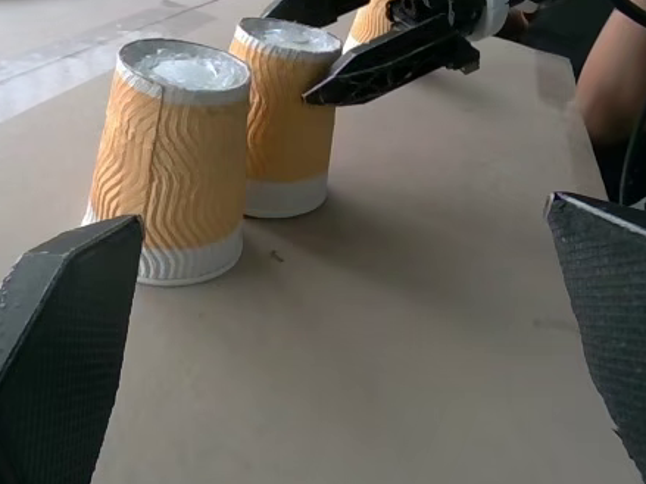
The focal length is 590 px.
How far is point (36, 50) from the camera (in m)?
0.39
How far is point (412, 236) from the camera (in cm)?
29.8
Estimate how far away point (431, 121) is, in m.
0.43
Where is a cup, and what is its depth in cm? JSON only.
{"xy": [169, 159], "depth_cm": 20.8}
